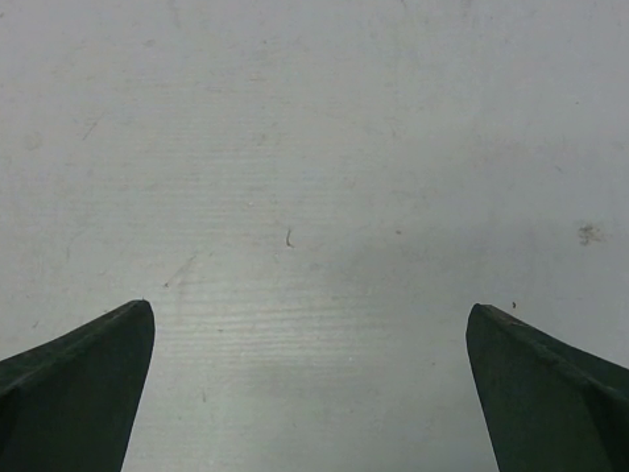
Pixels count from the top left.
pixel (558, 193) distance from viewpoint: 0.25 m
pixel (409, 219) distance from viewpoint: 0.26 m
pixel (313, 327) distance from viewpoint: 0.25 m
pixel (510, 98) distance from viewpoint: 0.27 m
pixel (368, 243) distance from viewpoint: 0.25 m
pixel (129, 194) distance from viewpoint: 0.28 m
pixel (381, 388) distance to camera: 0.24 m
